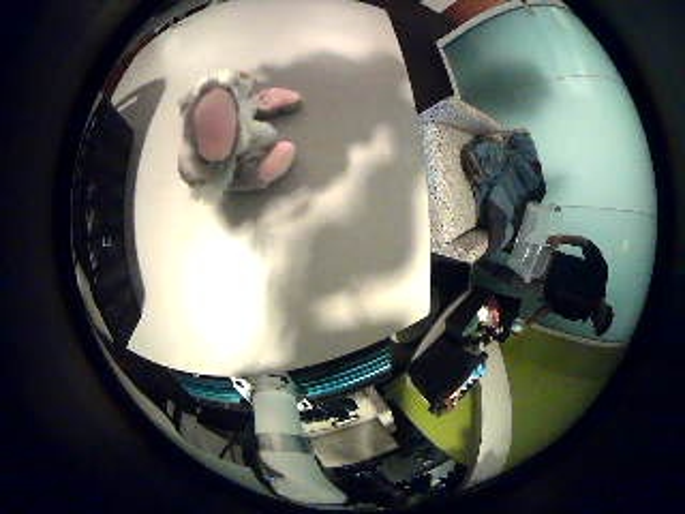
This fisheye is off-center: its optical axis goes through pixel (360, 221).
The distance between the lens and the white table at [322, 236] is 20 centimeters.
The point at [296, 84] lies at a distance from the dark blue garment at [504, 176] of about 117 centimeters.
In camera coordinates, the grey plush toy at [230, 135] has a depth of 9 centimeters.
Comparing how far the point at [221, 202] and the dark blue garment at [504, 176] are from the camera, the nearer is the point at [221, 202].
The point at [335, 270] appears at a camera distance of 21 centimeters.
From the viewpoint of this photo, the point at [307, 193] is 19 centimeters away.
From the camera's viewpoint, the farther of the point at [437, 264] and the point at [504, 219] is the point at [437, 264].
